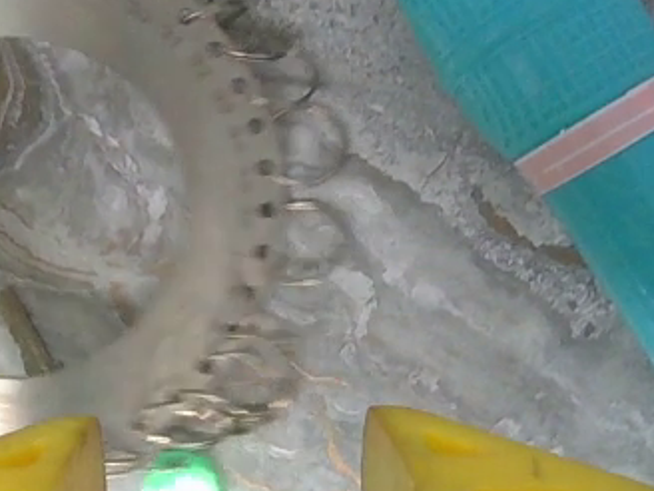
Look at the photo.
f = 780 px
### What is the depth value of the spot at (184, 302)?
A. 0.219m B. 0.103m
A. 0.219m

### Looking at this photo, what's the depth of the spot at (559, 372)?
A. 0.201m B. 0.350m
A. 0.201m

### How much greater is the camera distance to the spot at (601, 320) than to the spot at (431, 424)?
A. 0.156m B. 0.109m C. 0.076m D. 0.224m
B. 0.109m

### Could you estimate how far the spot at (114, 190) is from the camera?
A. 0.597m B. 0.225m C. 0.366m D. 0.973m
B. 0.225m

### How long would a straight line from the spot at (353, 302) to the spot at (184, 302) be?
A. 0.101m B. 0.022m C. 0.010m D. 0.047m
D. 0.047m

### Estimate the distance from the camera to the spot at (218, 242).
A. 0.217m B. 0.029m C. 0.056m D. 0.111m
A. 0.217m

